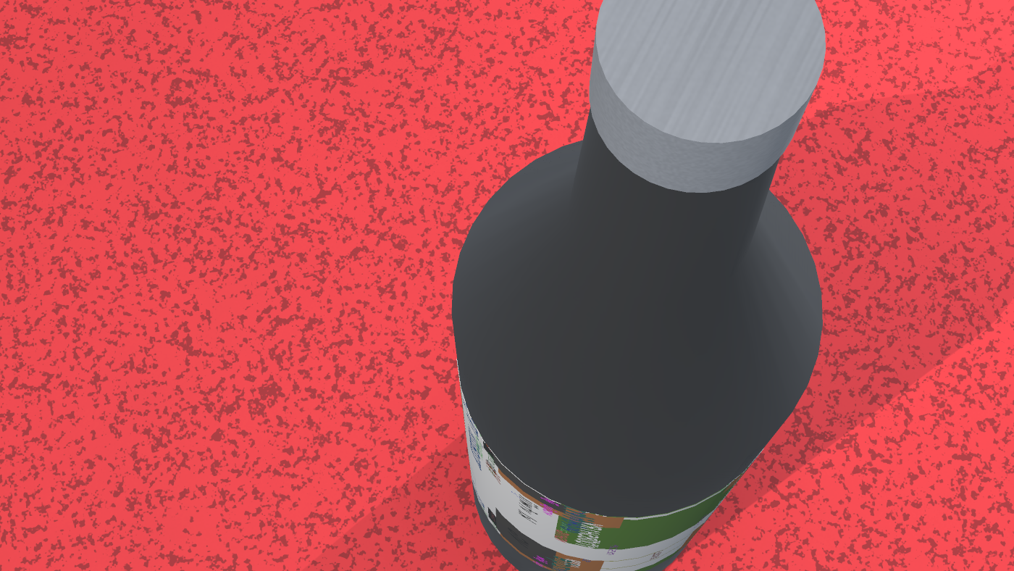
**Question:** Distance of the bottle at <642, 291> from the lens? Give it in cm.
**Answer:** 24.4

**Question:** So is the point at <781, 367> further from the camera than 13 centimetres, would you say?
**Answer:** yes

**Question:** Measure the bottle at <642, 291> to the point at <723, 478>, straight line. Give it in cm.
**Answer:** 7.6

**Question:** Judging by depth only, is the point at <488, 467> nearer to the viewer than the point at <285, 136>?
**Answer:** yes

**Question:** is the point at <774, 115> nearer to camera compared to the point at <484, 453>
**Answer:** yes

